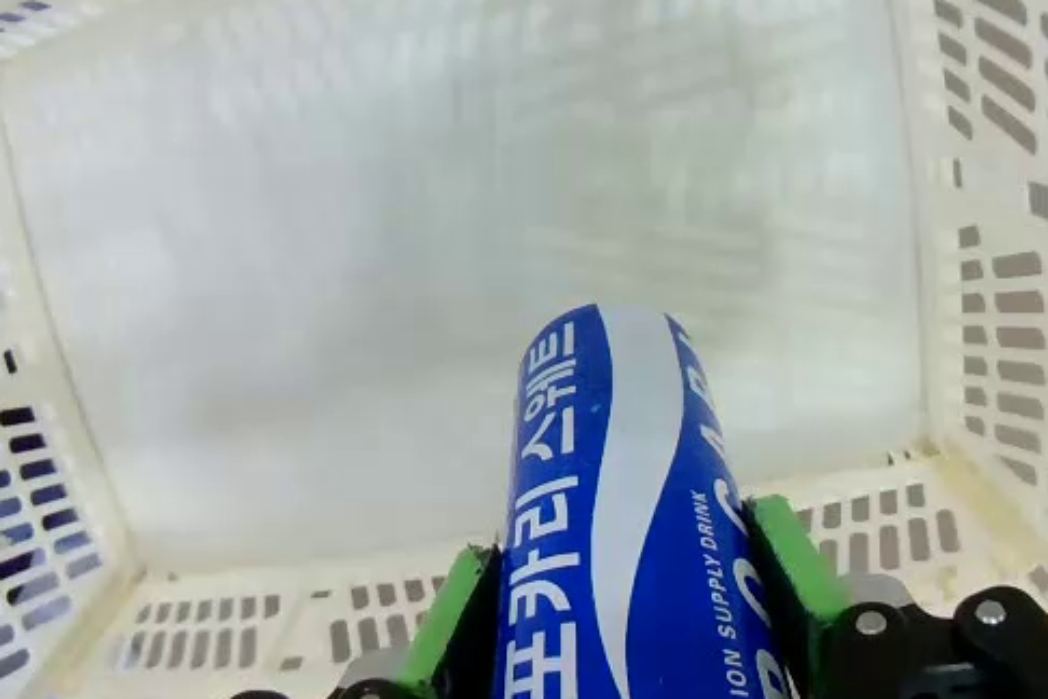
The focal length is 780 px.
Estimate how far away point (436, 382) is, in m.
0.283
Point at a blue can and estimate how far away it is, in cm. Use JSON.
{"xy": [641, 695], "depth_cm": 9.3}
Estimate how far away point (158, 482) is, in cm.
29.6
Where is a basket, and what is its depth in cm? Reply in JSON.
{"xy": [320, 80], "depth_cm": 24.9}
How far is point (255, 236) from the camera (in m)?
0.266
